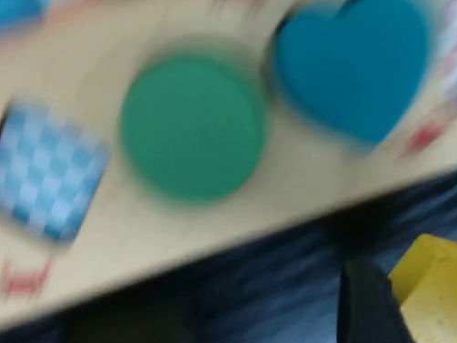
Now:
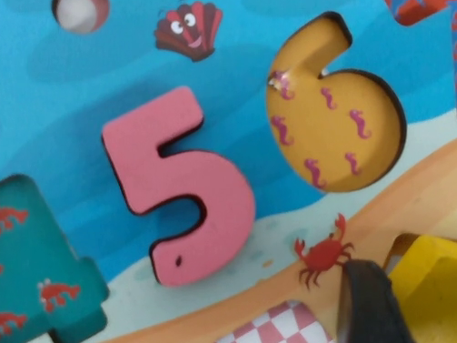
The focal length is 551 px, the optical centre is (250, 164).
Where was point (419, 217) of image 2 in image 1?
out of view
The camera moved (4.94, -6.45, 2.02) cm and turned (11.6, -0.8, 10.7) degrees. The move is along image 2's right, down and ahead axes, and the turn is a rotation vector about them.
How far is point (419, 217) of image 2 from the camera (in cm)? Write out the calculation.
Same point in image 1: out of view, so can't triangulate
Estimated depth ≈ 12.5 cm
